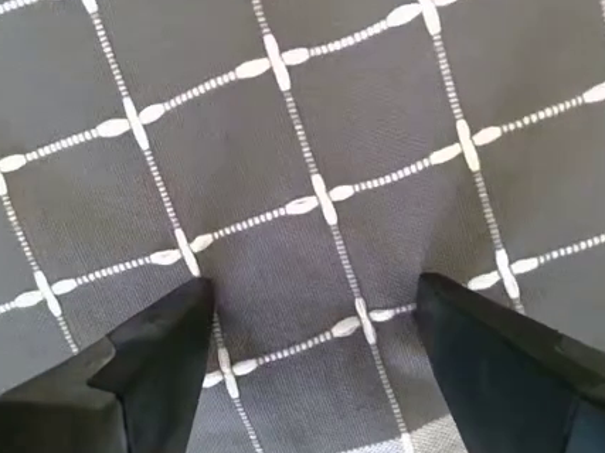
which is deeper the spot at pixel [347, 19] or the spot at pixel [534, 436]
The spot at pixel [347, 19].
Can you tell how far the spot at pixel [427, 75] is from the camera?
0.099 m.
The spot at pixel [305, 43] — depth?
0.097 m.
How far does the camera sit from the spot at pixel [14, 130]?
0.098 m.
